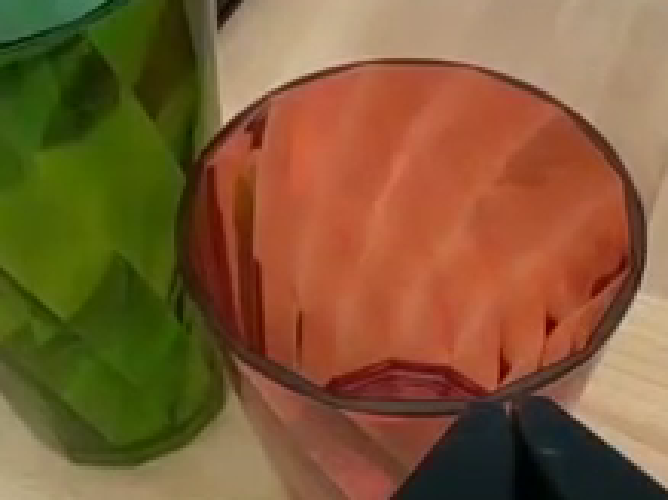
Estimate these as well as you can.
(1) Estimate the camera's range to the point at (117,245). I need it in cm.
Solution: 21.5 cm.
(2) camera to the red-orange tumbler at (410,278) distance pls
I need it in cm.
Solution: 24.6 cm.
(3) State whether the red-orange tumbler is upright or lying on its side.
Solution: upright
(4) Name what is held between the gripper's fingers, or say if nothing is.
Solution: nothing
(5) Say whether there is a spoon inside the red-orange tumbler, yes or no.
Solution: no
